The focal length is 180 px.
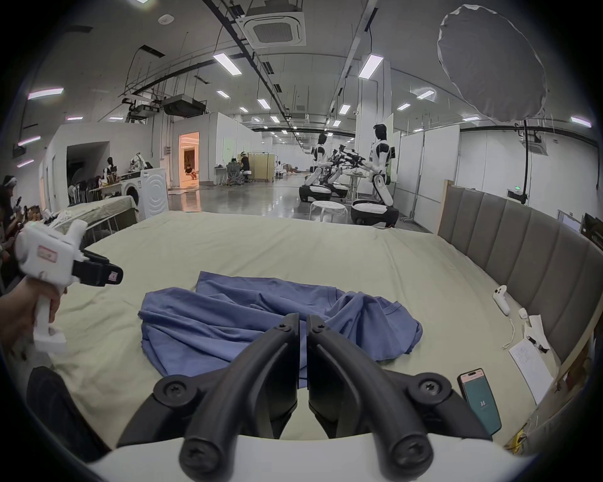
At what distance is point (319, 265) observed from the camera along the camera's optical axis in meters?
0.561

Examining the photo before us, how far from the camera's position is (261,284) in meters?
0.435

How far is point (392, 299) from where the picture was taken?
1.364ft

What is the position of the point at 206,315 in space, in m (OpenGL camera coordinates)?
(-0.191, -0.151, -0.309)

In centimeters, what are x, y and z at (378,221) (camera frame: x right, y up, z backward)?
(110.5, 28.5, -238.7)

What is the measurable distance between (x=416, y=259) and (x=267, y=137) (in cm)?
851.8

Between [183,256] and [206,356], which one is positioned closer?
[206,356]

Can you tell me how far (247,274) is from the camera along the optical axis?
1.587ft

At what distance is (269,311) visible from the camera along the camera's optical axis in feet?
1.083

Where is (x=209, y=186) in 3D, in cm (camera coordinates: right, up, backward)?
(-364.2, 216.5, -630.2)

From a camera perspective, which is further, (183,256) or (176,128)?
(176,128)

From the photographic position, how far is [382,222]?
94.52 inches

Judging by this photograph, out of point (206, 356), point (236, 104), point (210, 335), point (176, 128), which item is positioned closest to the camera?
point (206, 356)

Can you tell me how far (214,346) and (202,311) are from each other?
9.2 centimetres

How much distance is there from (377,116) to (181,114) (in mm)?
7237

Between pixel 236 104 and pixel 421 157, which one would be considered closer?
pixel 421 157

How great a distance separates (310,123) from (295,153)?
1805mm

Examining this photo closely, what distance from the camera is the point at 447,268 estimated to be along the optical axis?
56.9 centimetres

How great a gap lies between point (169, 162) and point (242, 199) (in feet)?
16.445

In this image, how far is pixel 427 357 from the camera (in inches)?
9.47

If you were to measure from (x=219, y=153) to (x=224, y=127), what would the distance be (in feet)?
3.932

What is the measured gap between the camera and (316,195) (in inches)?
149.96

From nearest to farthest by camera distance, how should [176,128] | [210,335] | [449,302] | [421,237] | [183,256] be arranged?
[210,335] < [449,302] < [183,256] < [421,237] < [176,128]
